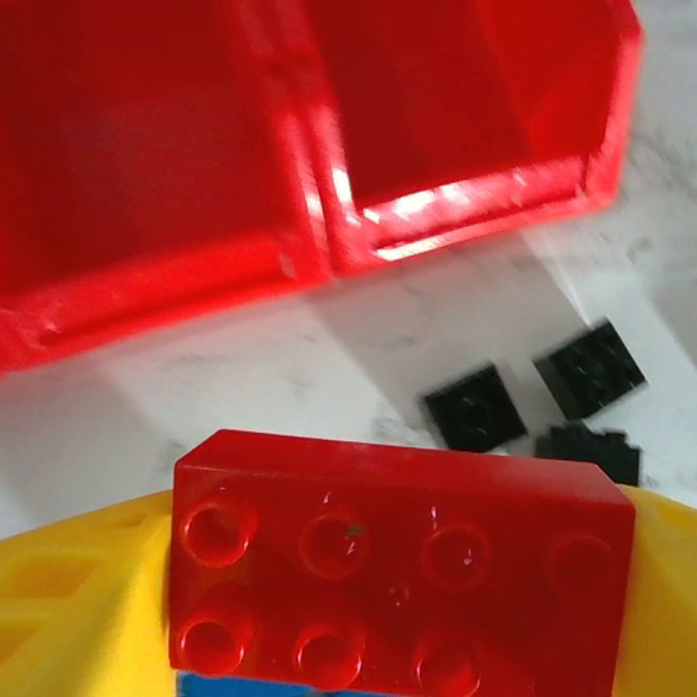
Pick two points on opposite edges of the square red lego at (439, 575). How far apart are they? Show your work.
Real span ≈ 6.3 cm
Endpoints: (171, 551), (625, 592)
Span in pixels = √((625 − 171)² + (592 − 551)²) = 456 px
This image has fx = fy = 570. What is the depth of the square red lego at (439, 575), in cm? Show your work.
Distance = focal length × real span ÷ span in pixels = 570 × 6.3 ÷ 456 = 7.9 cm
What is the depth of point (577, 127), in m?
0.23
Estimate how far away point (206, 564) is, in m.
0.08
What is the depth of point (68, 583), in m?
0.07
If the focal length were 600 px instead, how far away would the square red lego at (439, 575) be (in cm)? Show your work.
Distance = focal length × real span ÷ span in pixels = 600 × 6.3 ÷ 456 = 8.3 cm
